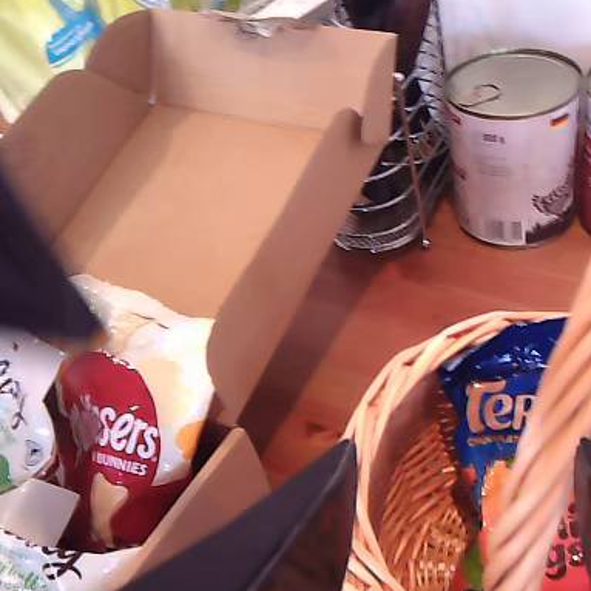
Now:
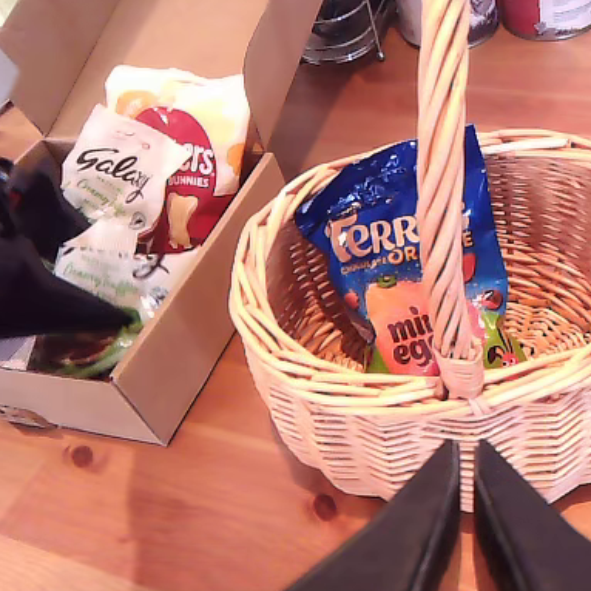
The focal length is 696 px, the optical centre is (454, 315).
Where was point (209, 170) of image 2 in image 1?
[150, 454]
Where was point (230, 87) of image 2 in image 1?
[198, 340]
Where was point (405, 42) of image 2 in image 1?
[458, 225]
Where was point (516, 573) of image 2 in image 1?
on the gripper
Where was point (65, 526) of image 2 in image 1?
out of view
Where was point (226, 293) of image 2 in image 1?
out of view
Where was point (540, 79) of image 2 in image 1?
out of view
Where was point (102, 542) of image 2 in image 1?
out of view
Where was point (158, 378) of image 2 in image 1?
out of view
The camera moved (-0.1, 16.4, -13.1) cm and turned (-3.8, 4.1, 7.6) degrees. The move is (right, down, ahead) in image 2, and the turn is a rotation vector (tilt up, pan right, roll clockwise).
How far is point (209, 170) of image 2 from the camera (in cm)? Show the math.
Same point in image 1: (150, 454)
Lens distortion: small
Corrected for the turn = (150, 454) rotated by (3.8, -4.1, -7.6) degrees = (112, 453)
Shift in y = 453 − 170 = 283 px
Pixels from centre = 453 − 315 = 138 px
Depth = (focal length × move down − pixels from centre × move ahead) ÷ shift = (696 × 16.4 − 138 × (-13.1)) ÷ 283 = (11414.4 − (-1807.8)) ÷ 283 = 13222.2 ÷ 283 = 46.7 cm
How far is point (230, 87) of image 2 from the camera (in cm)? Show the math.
Same point in image 1: (198, 340)
Lens distortion: small
Corrected for the turn = (198, 340) rotated by (3.8, -4.1, -7.6) degrees = (143, 332)
Shift in y = 332 − 87 = 245 px
Pixels from centre = 332 − 315 = 17 px
Depth = (focal length × move down − pixels from centre × move ahead) ÷ shift = (696 × 16.4 − 17 × (-13.1)) ÷ 245 = (11414.4 − (-222.7)) ÷ 245 = 11637.1 ÷ 245 = 47.5 cm
